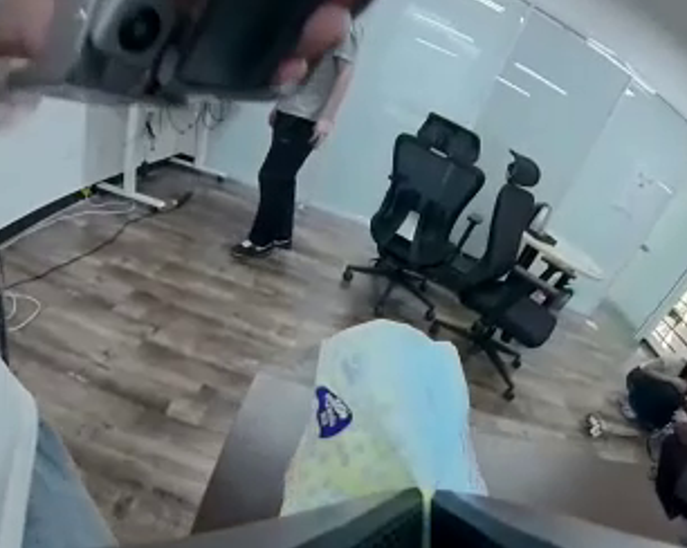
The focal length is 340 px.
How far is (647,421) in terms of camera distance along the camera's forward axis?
1675mm

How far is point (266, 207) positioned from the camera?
2.286 meters

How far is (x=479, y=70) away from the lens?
2.508 m

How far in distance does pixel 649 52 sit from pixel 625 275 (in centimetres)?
233.0

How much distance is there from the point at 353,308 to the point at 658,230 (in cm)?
335.9

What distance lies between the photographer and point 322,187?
10.547 ft

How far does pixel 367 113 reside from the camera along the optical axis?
112.38 inches

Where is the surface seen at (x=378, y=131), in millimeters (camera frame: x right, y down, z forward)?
(261, -1230, 2893)

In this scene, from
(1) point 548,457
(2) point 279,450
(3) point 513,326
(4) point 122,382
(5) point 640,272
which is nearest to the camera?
(2) point 279,450

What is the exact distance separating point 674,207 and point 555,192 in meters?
1.463

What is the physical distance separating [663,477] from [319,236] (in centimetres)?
289.3

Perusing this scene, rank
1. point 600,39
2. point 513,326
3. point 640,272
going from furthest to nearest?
point 640,272 > point 600,39 > point 513,326

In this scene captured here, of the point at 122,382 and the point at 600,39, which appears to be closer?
the point at 122,382

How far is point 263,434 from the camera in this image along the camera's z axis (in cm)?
40.2

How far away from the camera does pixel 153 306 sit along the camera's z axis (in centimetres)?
165.1

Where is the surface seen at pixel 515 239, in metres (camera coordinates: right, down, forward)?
(0.935, -0.218, 1.730)

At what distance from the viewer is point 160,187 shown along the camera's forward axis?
2.792 metres

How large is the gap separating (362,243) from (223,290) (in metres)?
1.372

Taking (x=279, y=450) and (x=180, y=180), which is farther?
(x=180, y=180)

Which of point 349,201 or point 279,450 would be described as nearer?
point 279,450

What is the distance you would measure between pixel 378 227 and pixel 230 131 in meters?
1.851

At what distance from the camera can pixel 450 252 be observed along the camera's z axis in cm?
207.3

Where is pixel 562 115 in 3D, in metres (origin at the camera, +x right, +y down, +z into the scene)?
(1.795, -1.463, 2.472)
